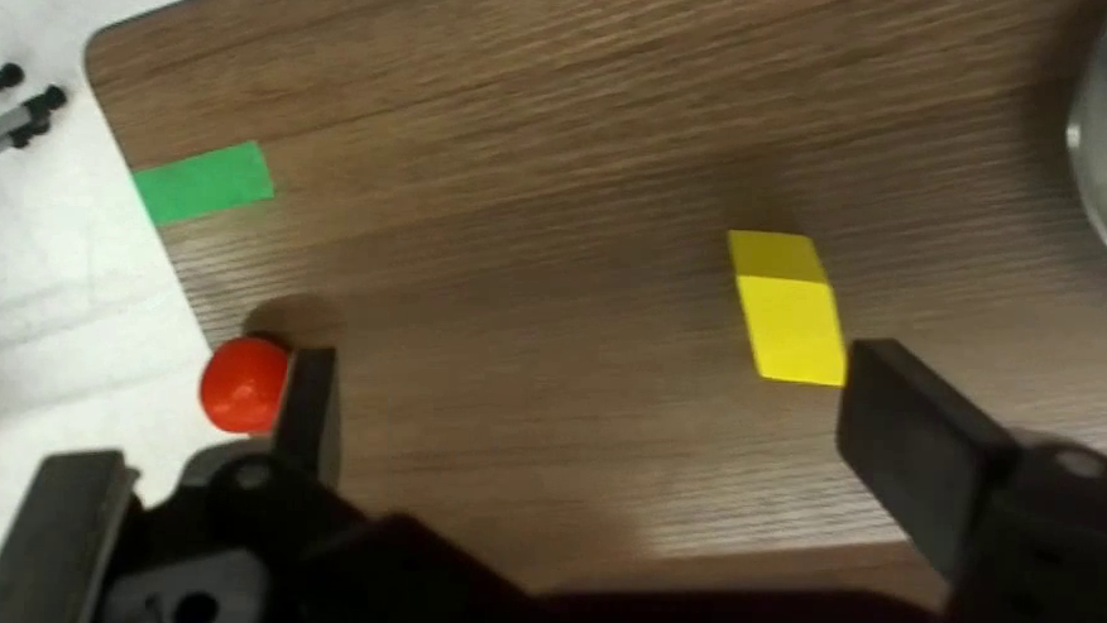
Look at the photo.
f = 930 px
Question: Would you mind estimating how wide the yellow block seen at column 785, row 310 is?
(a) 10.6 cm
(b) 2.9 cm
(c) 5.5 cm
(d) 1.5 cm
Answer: b

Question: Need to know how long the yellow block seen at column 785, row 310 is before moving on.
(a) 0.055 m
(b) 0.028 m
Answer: a

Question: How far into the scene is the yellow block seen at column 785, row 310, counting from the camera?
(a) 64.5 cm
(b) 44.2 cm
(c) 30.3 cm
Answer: c

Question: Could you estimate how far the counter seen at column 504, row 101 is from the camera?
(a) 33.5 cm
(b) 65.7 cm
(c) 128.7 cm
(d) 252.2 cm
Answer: a

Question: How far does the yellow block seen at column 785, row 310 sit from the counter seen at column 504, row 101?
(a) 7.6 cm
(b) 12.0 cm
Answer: b

